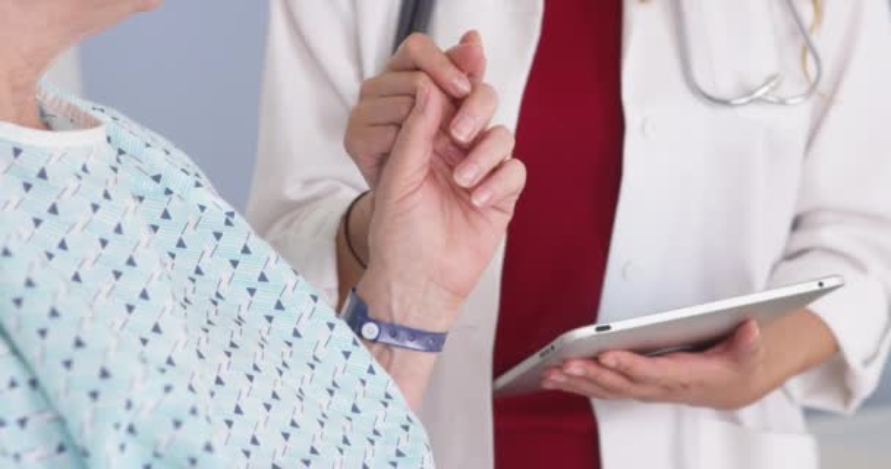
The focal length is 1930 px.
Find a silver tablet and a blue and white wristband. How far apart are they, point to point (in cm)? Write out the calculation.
Silver tablet: pixel (664, 330), depth ≈ 122.8 cm
Blue and white wristband: pixel (389, 329), depth ≈ 117.0 cm
Difference in the image plane ≈ 17.3 cm
Depth difference = 122.8 - 117.0 = 5.8 cm
Straight-line distance = sqrt(difference in the image plane^2 + depth difference^2) = sqrt(17.3^2 + 5.8^2) = 18.2 cm
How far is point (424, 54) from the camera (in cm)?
118.0
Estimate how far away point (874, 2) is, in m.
1.379
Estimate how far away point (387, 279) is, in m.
1.178
